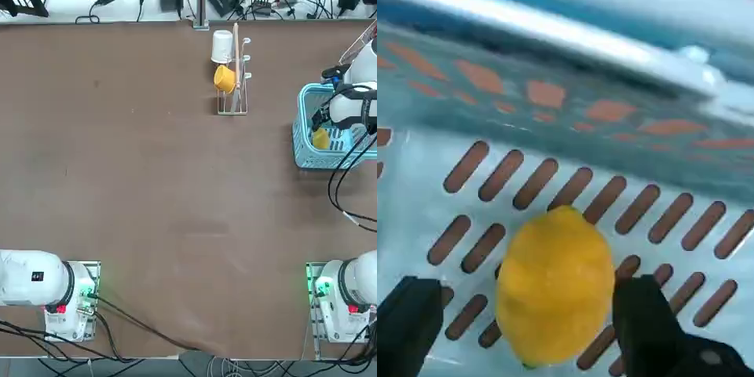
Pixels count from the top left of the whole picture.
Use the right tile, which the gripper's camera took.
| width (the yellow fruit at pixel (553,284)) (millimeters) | 63 |
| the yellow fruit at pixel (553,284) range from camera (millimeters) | 195 |
